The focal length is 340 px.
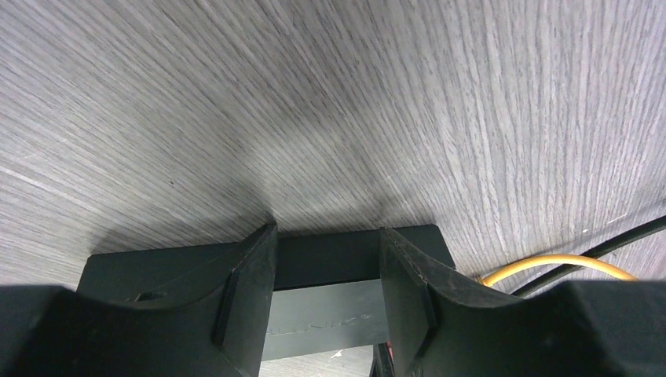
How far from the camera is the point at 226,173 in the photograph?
0.120 meters

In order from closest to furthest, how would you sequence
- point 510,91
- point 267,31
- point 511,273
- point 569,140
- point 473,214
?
point 267,31 < point 510,91 < point 569,140 < point 473,214 < point 511,273

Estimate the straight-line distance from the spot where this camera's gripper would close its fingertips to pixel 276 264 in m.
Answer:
0.027

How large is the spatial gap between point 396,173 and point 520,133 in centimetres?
5.0

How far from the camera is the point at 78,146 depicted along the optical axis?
101mm

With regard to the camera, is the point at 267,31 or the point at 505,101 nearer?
the point at 267,31

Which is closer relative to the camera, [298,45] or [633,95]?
[298,45]

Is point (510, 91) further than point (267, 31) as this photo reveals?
Yes

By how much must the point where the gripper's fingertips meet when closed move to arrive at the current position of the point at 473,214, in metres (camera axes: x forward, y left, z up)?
(0.020, -0.074, 0.005)

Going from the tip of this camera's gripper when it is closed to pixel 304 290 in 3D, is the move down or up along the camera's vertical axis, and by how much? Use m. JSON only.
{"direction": "down", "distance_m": 0.026}

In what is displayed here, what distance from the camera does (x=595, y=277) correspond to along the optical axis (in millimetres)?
281

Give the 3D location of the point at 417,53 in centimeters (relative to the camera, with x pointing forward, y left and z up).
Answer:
(9.7, -2.4, 3.9)

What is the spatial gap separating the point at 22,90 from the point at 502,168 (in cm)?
16.4

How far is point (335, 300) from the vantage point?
16.1cm

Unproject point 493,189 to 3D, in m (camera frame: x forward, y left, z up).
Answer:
(0.156, -0.074, 0.000)

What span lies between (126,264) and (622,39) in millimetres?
198

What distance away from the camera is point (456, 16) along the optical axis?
90mm

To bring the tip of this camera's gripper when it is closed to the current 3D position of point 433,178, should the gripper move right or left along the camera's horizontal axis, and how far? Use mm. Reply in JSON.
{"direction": "right", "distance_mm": 45}

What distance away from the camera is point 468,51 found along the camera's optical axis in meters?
0.099

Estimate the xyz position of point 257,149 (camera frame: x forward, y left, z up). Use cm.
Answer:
(11.4, 2.5, 1.3)

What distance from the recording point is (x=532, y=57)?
10.4 cm

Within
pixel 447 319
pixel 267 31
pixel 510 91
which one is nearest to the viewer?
pixel 447 319

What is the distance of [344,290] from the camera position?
156 mm

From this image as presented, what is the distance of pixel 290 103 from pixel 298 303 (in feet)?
0.315

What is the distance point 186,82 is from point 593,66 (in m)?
0.128

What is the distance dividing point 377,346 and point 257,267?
19.2 cm

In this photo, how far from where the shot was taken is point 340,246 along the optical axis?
0.523ft
